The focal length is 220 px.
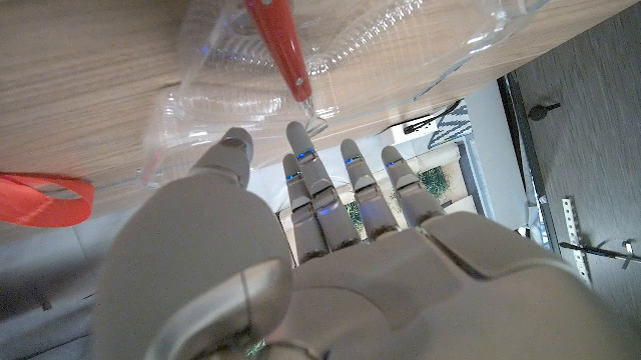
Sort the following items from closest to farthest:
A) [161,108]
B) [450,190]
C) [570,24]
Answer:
[161,108], [570,24], [450,190]

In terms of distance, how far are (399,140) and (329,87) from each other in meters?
0.451

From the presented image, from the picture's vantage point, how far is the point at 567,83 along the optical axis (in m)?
1.207

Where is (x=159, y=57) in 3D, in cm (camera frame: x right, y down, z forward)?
(-8.3, -6.3, 11.8)

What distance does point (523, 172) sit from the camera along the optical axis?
5.036ft

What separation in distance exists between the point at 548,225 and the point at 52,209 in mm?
2232

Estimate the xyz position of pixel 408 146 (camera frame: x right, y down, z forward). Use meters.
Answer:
(0.296, -0.122, 0.726)

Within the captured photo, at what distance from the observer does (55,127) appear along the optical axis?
0.148m

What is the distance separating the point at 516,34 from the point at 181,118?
359mm

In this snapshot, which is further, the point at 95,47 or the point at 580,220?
the point at 580,220

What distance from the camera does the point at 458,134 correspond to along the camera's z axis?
76.3cm

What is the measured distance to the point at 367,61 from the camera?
0.199 metres

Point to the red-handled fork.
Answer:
(282,47)

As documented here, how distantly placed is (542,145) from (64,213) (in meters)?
2.097

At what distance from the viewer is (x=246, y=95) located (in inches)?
7.23

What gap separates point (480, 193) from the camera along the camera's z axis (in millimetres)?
762

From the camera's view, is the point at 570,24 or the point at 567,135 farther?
the point at 567,135

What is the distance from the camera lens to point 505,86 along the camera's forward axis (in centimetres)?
148.9
